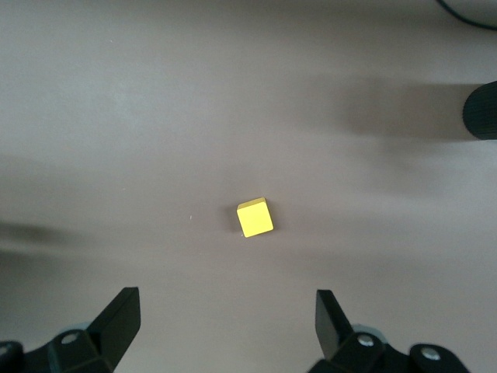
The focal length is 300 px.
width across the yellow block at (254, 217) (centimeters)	5.0
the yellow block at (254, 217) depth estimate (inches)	19.4
